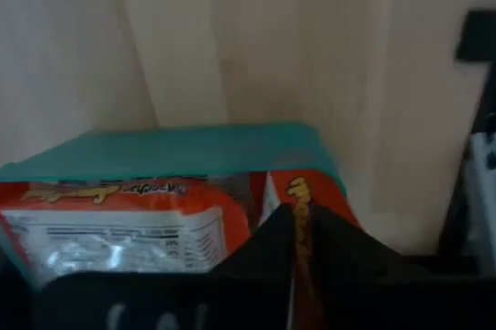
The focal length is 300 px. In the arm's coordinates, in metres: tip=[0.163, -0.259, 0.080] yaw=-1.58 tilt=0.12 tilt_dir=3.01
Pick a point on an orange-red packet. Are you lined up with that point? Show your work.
Orange-red packet: pixel (299, 198)
Going straight down, the gripper lands at: (306, 219)
Error right in the image ≈ -0.002 m
Error up in the image ≈ 0.009 m
Image right, in the arm's axes = (cos(yaw), sin(yaw)) = (cos(-1.58), sin(-1.58)) = (-0.009, -1.000)
Image up, in the arm's axes = (-sin(yaw), cos(yaw)) = (1.000, -0.009)
Move = error right · image right + error up · image up = -0.002 · (-0.009, -1.000) + 0.009 · (1.000, -0.009) = (0.009, 0.002) m
New position = tip + move = (0.163, -0.259) + (0.009, 0.002) = (0.172, -0.257) m
Distance to move = √(0.009² + 0.002²) = 0.009 m
Lined up (within 0.02 m)? 0.009 < 0.02, so yes
